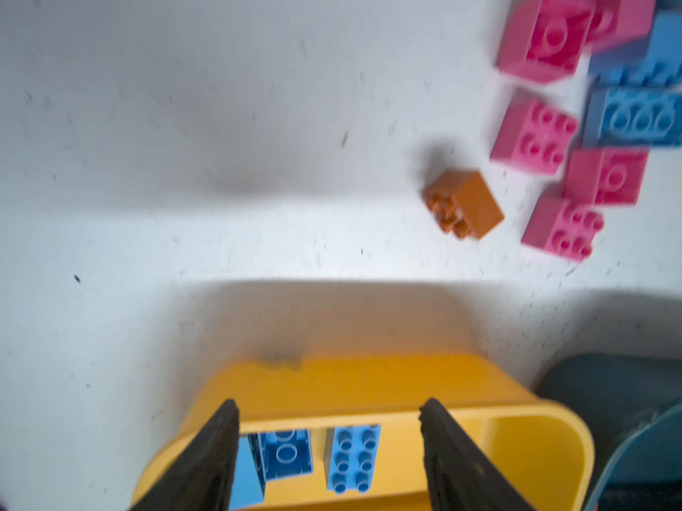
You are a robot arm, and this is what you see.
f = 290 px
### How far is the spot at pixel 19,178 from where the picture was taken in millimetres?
141

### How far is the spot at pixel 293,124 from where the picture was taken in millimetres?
159

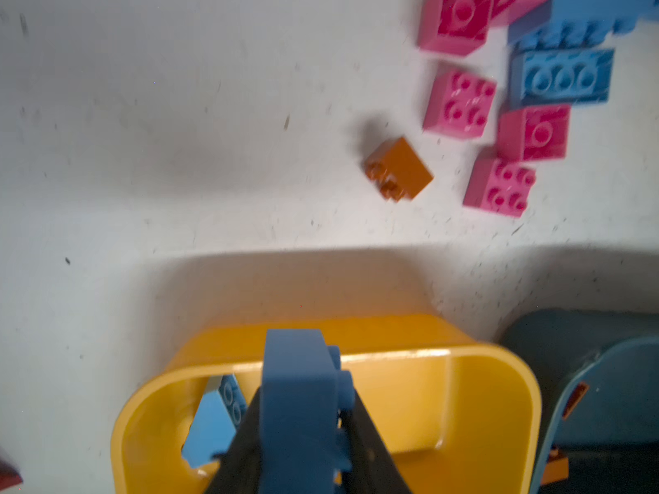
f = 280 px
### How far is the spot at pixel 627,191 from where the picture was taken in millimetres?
237

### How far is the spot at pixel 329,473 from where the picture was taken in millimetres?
71

